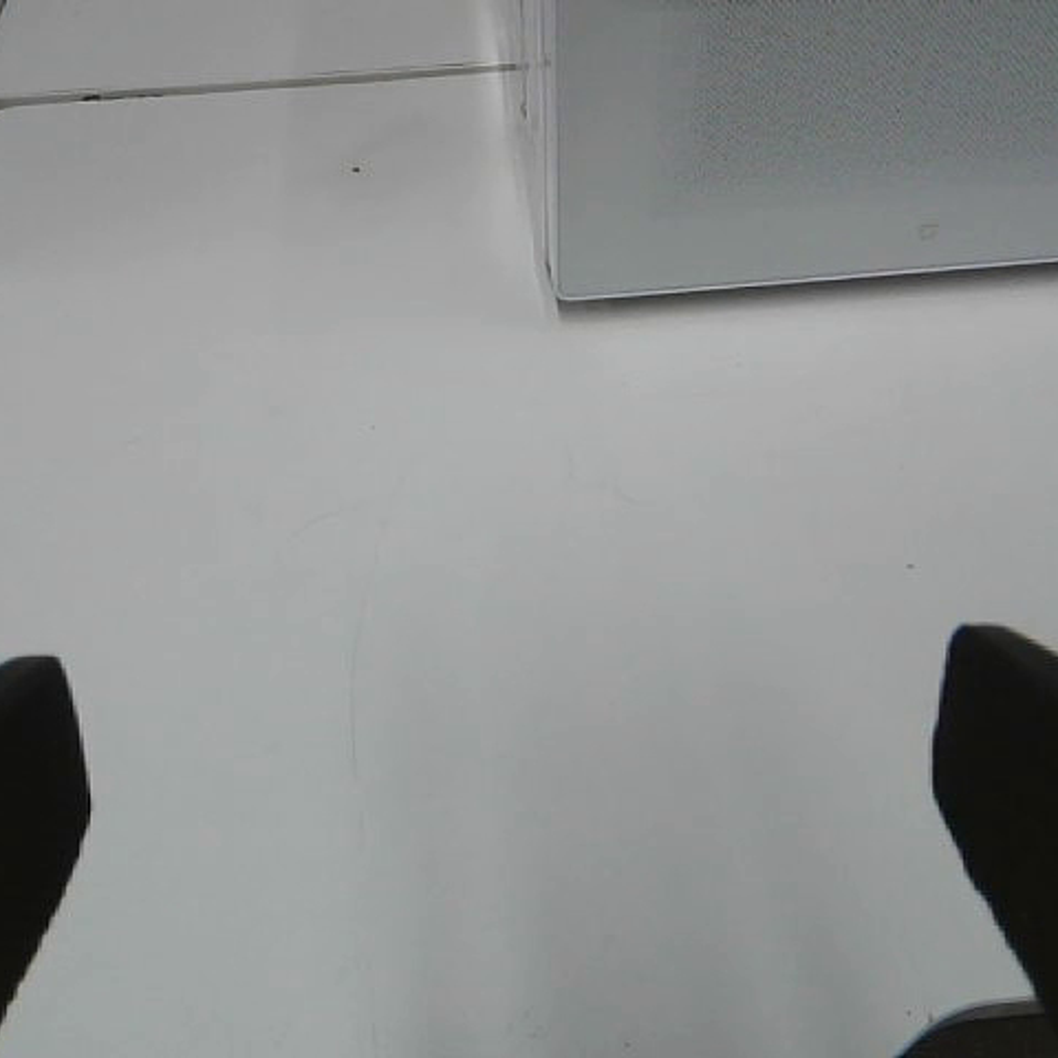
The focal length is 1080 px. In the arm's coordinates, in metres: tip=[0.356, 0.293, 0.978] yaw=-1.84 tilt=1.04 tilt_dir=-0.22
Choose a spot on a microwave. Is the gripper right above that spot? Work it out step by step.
Microwave: at (869, 157)
Where the gripper would land: below the picture
Offset right in the picture ~ 0.146 m
Offset up in the picture ~ 0.358 m
Picture right, in the arm's axes = (cos(yaw), sin(yaw)) = (cos(-1.84), sin(-1.84)) = (-0.266, -0.964)
Picture up, in the arm's axes = (-sin(yaw), cos(yaw)) = (0.964, -0.266)
Move = offset right * picture right + offset up * picture up = 0.146 * (-0.266, -0.964) + 0.358 * (0.964, -0.266) = (0.306, -0.236) m
Goal = tip + move = (0.356, 0.293) + (0.306, -0.236) = (0.662, 0.057) m
Distance to move = sqrt(0.306**2 + (-0.236)**2) = 0.386 m
Lined up (within 0.02 m)? 0.386 >= 0.02, so no
